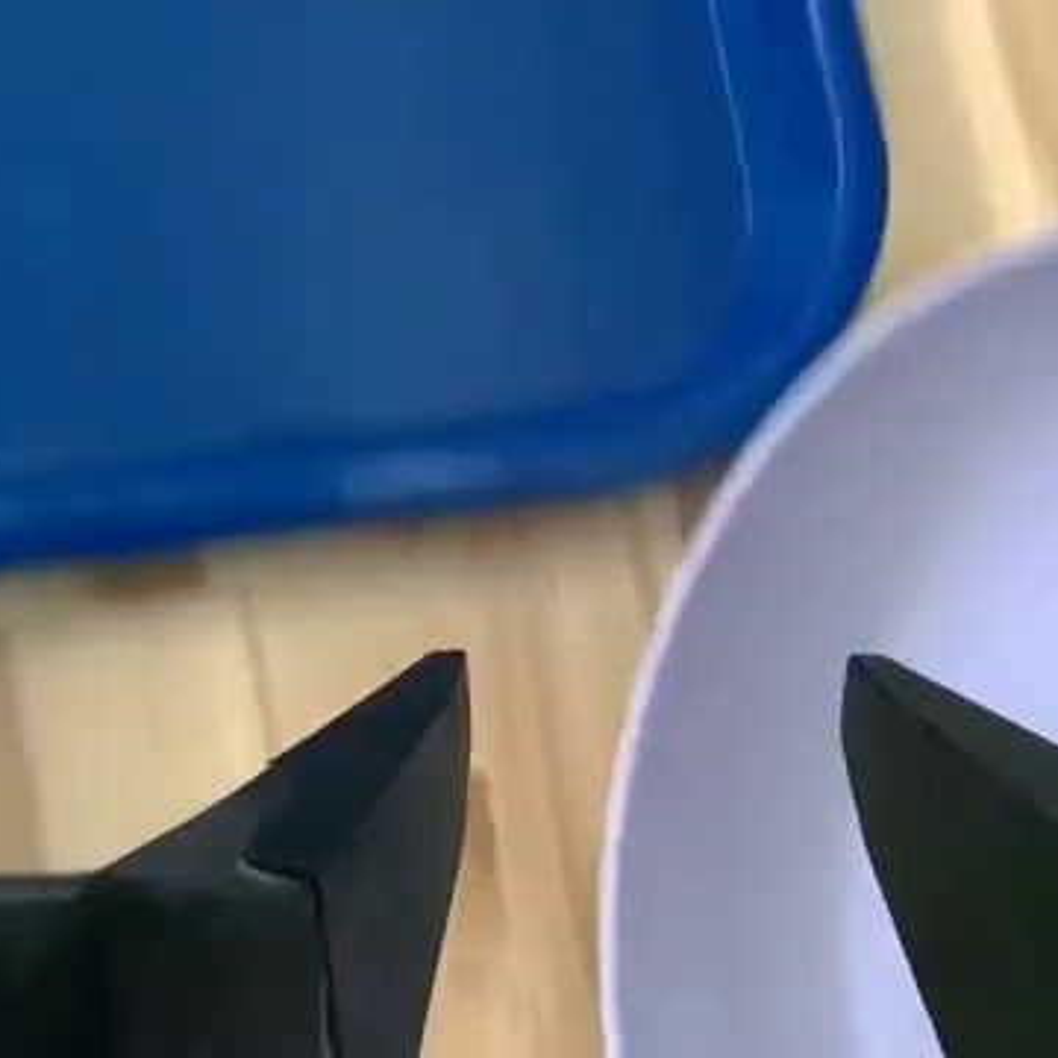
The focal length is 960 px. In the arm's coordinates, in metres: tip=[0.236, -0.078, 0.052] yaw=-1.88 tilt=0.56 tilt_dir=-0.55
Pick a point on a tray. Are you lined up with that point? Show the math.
Tray: pixel (139, 274)
Going straight down, the gripper lands at: (592, 710)
Offset right in the image ≈ -0.085 m
Offset up in the image ≈ 0.078 m
Image right, in the arm's axes = (cos(yaw), sin(yaw)) = (cos(-1.88), sin(-1.88)) = (-0.304, -0.953)
Image up, in the arm's axes = (-sin(yaw), cos(yaw)) = (0.953, -0.304)
Move = offset right * image right + offset up * image up = -0.085 * (-0.304, -0.953) + 0.078 * (0.953, -0.304) = (0.100, 0.057) m
Target = tip + move = (0.236, -0.078) + (0.100, 0.057) = (0.336, -0.021) m
Length of the move = sqrt(0.100^2 + 0.057^2) = 0.115 m
Lined up (within 0.02 m)? 0.115 >= 0.02, so no
